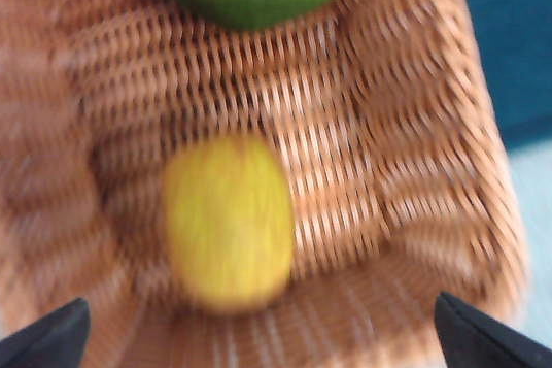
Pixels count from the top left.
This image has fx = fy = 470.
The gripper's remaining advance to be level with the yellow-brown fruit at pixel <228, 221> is 2.7 inches.
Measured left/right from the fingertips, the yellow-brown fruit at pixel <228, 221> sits 0.6 inches left.
